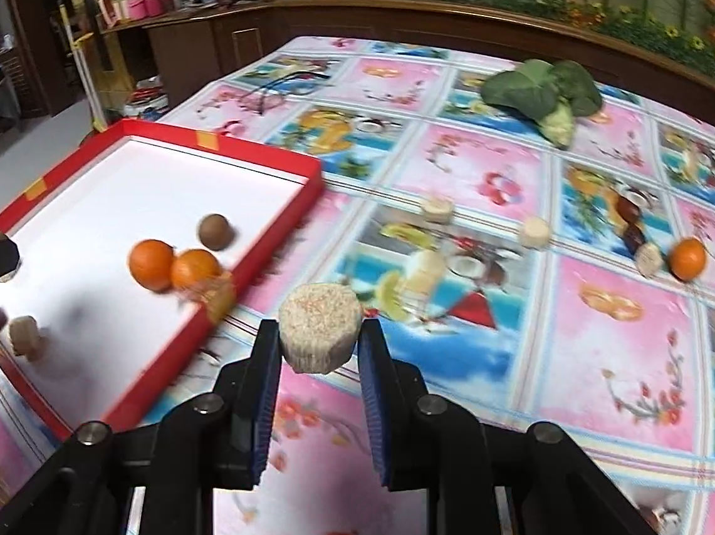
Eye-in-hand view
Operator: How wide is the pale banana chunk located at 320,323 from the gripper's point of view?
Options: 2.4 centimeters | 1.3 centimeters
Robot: 2.4 centimeters
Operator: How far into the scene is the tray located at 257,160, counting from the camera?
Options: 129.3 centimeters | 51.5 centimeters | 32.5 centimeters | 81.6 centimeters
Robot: 32.5 centimeters
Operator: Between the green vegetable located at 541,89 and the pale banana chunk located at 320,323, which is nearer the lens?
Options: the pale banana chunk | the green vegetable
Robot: the pale banana chunk
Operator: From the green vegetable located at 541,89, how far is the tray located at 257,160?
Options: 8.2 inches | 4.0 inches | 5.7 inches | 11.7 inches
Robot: 11.7 inches
